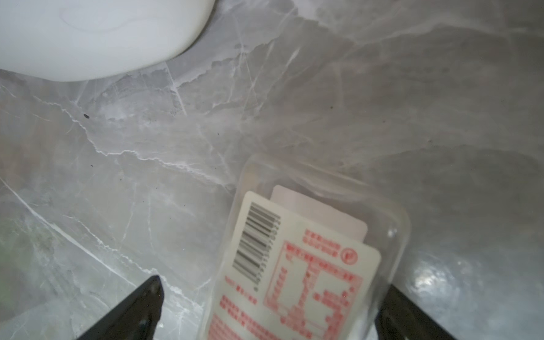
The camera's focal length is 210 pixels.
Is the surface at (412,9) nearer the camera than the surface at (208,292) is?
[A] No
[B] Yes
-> [B]
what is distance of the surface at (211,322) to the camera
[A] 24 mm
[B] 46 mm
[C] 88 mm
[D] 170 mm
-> [C]
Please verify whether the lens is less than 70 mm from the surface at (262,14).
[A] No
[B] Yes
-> [A]
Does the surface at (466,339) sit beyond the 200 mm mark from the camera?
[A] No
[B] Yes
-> [A]
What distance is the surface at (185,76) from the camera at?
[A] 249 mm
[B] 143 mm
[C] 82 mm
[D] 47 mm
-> [B]
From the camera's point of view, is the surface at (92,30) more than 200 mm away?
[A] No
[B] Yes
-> [A]
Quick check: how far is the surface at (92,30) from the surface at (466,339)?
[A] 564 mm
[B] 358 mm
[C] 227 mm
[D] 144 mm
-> [C]
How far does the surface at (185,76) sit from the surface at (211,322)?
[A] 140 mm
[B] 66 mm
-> [A]
